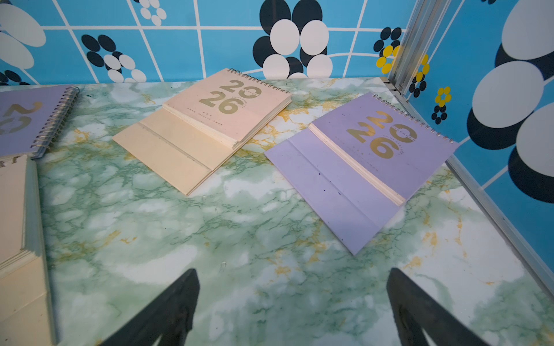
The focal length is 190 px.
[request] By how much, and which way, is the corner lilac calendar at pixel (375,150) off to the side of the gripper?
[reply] right 112 mm
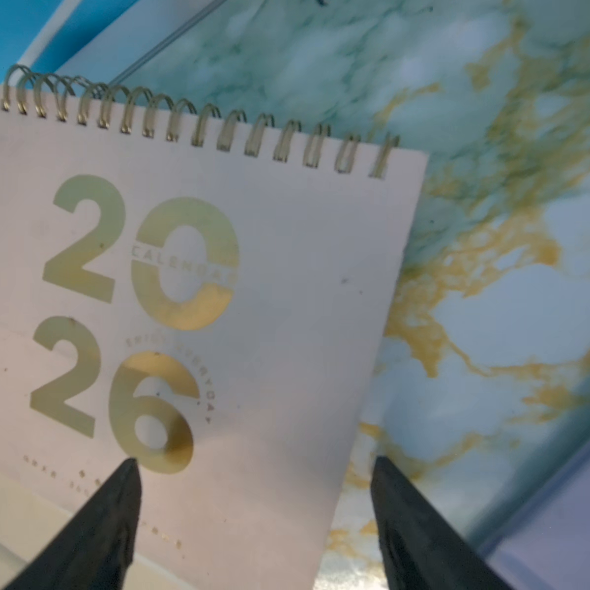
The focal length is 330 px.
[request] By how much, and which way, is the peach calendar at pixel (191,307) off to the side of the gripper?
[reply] left 18 mm
